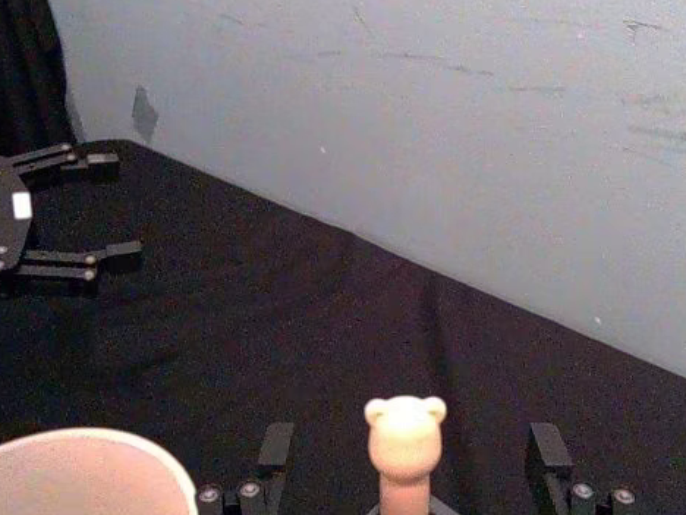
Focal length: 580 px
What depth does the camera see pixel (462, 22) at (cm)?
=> Close to 40.5 cm.
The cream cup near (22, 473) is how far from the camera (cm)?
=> Around 26.5 cm.
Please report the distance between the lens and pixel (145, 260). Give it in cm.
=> Depth: 53.8 cm.
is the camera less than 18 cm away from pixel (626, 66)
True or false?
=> False
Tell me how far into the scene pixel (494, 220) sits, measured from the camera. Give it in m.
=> Around 0.451 m.
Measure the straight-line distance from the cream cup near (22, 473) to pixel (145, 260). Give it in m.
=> Roughly 0.290 m in a straight line.
